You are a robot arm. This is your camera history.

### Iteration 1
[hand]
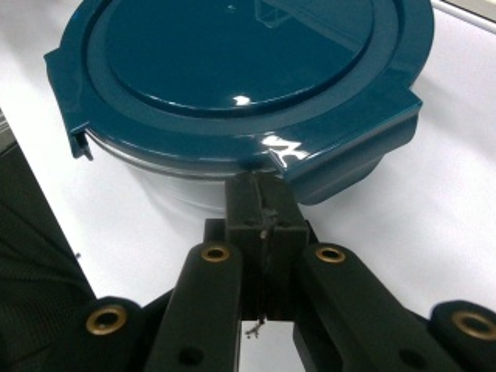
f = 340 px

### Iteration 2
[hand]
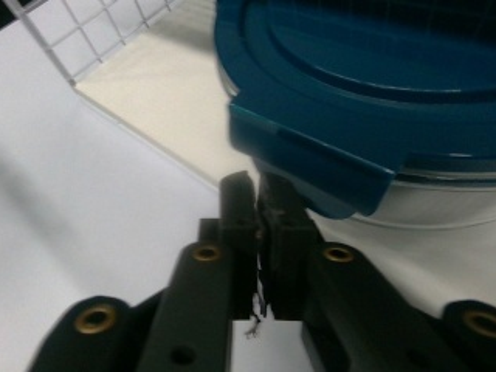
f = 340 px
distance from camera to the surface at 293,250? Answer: 77 mm
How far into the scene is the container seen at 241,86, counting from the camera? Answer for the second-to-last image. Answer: 101 mm
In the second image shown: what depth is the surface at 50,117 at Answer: 248 mm
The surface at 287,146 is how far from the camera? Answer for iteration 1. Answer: 93 mm
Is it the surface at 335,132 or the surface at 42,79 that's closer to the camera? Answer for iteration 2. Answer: the surface at 335,132
